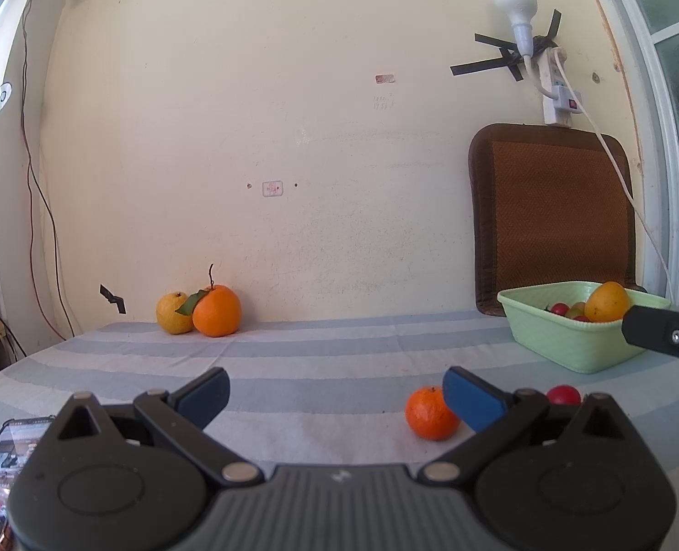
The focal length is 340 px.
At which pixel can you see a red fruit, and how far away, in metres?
(564, 394), 0.191 metres

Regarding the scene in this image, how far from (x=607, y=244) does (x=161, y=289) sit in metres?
0.854

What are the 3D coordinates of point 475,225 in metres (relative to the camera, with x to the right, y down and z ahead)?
(0.219, -0.081, 0.515)

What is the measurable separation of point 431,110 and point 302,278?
35.4 centimetres

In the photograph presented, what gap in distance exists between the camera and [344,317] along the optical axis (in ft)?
1.863

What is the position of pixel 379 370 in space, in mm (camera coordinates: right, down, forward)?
(40, 93, 326)

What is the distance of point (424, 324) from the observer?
1.551ft

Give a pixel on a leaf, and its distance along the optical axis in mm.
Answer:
(191,303), 479 mm

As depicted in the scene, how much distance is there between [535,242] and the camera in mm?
508

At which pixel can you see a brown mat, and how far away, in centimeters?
[552,215], 49.8 centimeters

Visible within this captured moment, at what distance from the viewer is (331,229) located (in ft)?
1.788

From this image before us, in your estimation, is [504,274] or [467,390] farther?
[504,274]

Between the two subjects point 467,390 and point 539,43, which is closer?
point 467,390

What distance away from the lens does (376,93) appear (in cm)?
50.1

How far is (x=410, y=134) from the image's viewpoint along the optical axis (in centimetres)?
51.1

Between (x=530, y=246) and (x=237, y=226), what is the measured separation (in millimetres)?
495

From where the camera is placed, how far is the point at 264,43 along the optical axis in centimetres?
48.9

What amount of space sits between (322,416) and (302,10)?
2.075ft

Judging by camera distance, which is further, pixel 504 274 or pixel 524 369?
pixel 504 274

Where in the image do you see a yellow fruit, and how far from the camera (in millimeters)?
(172, 316), 485 millimeters

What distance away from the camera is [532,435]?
0.074 metres
